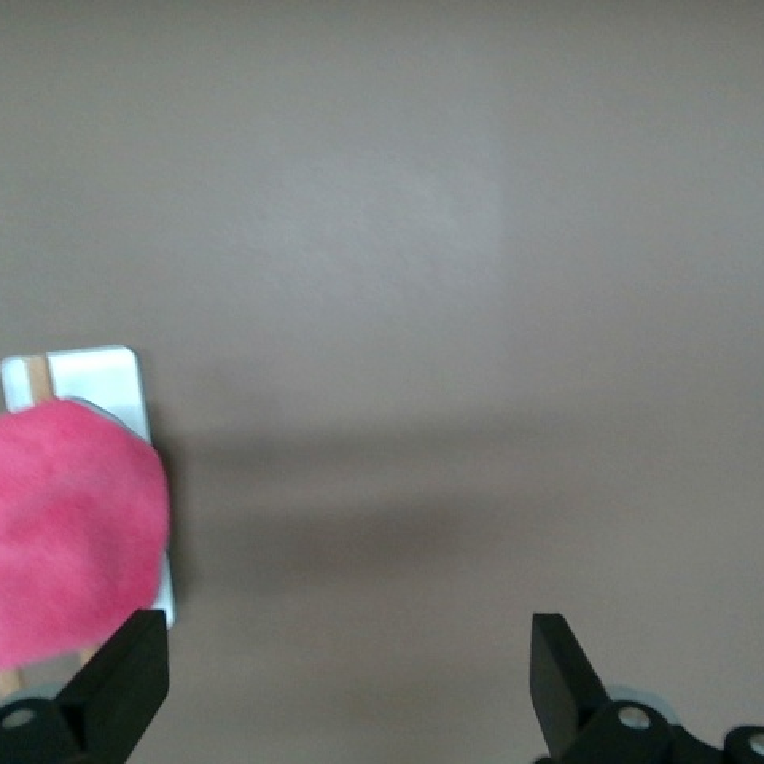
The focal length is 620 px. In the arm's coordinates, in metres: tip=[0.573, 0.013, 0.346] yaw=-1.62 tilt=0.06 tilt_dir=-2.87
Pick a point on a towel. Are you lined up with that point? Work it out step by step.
Towel: pixel (45, 535)
Going straight down, the gripper lands at: (370, 401)
Error right in the image ≈ -0.214 m
Error up in the image ≈ -0.064 m
Image right, in the arm's axes = (cos(yaw), sin(yaw)) = (cos(-1.62), sin(-1.62)) = (-0.049, -0.999)
Image up, in the arm's axes = (-sin(yaw), cos(yaw)) = (0.999, -0.049)
Move = error right × image right + error up × image up = -0.214 × (-0.049, -0.999) + (-0.064) × (0.999, -0.049) = (-0.053, 0.217) m
Goal = tip + move = (0.573, 0.013) + (-0.053, 0.217) = (0.520, 0.230) m
Distance to move = √((-0.053)² + 0.217²) = 0.223 m
Lined up (within 0.02 m)? 0.223 ≥ 0.02, so no
